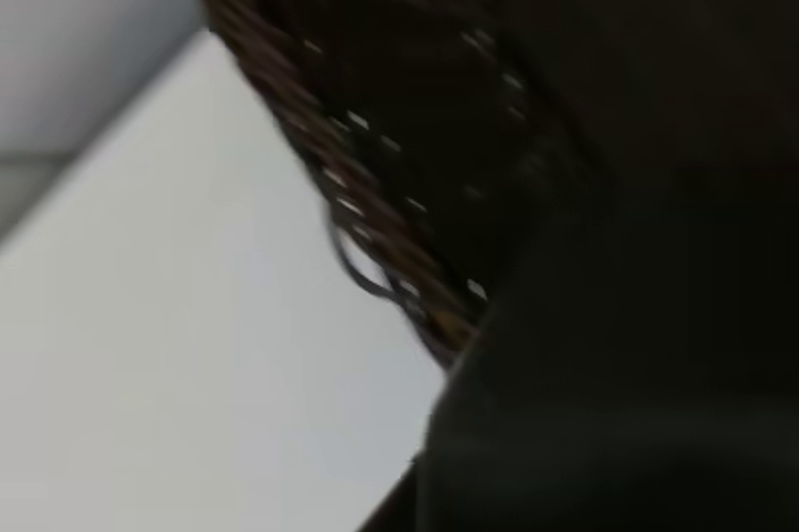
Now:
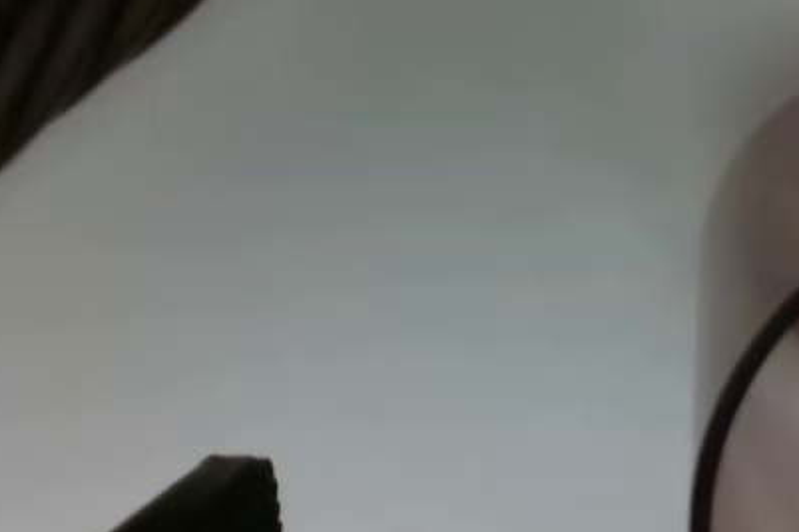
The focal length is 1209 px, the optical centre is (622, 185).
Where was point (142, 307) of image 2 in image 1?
out of view
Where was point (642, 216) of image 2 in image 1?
out of view
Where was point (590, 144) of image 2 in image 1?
out of view
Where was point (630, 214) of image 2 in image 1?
out of view
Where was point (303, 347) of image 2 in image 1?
out of view
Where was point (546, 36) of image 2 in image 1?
out of view
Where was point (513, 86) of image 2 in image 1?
out of view
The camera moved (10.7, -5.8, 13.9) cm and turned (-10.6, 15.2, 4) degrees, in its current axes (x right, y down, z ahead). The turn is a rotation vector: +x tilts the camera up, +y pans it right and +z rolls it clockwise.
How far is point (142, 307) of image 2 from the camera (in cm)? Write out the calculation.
Same point in image 1: out of view, so can't triangulate
Depth ≈ 21.7 cm
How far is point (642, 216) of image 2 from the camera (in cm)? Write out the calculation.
Same point in image 1: out of view, so can't triangulate
Depth ≈ 21.0 cm
